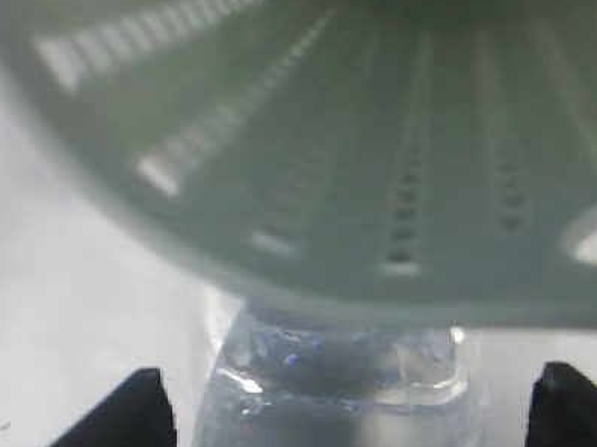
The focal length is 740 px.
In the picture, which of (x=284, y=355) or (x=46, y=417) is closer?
(x=284, y=355)

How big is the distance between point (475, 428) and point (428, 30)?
9.0 cm

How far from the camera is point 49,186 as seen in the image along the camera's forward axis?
166mm

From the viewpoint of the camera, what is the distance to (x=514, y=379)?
161 mm

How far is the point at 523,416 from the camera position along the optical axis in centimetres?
16.3

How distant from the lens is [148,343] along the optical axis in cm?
17.5

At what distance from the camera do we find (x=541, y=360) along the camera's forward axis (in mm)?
158

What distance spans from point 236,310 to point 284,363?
1.6 cm

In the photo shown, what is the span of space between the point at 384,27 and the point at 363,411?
0.08 metres

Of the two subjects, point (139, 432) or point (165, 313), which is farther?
point (165, 313)

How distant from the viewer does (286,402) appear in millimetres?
167

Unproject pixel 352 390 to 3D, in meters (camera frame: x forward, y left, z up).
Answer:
(0.164, -0.012, -0.037)

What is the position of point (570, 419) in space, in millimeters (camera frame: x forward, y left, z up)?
(95, -36, -26)

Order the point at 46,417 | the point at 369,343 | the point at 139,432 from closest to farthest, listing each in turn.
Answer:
the point at 139,432
the point at 369,343
the point at 46,417

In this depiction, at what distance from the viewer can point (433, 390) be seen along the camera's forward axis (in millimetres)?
162

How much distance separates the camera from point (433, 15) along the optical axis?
133 mm

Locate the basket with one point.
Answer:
(395,124)
